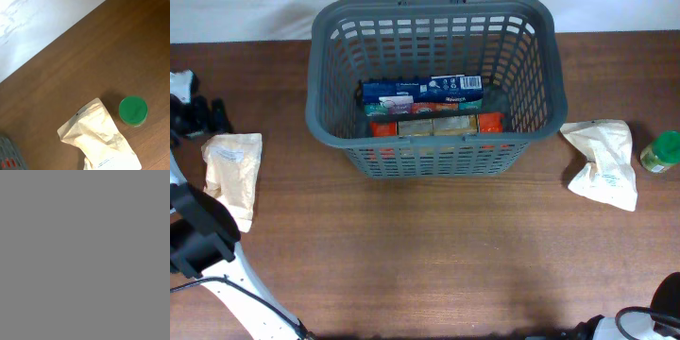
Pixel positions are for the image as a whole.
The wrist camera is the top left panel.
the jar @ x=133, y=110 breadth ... 0.065 m
